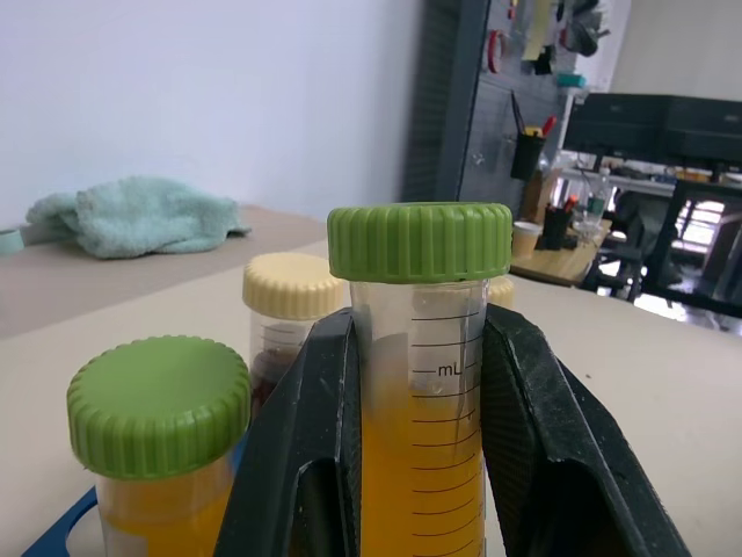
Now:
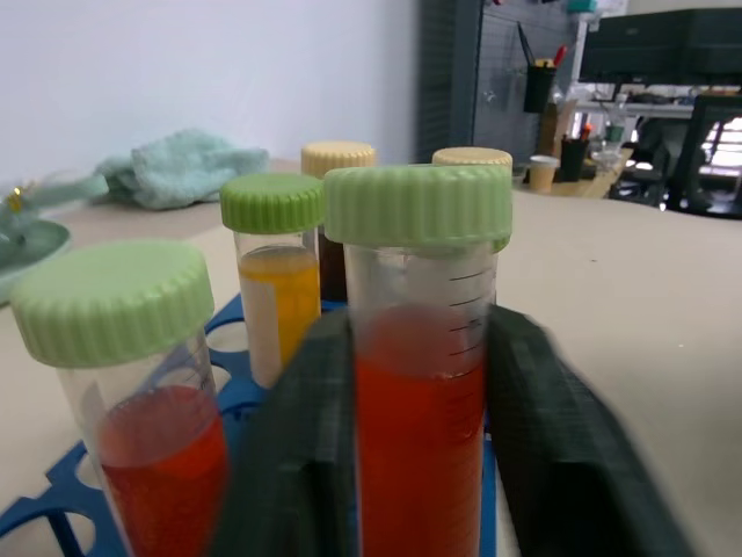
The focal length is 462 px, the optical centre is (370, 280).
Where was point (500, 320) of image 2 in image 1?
on the gripper
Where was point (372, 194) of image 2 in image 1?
moved
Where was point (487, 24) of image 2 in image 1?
[482, 91]
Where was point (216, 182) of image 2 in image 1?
[174, 233]
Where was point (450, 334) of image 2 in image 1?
moved
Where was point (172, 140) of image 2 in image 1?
[126, 183]
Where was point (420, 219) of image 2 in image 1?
moved
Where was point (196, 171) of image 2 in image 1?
[153, 217]
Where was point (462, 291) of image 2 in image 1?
moved
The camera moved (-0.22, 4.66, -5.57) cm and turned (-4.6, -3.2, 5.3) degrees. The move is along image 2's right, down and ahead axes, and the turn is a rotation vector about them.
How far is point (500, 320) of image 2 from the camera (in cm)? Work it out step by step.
Match in image 1: it moves with the camera, so can't triangulate
Estimated depth ≈ 8.5 cm
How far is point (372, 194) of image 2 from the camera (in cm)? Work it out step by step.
Match in image 1: it moved, so can't triangulate
Estimated depth ≈ 7.2 cm
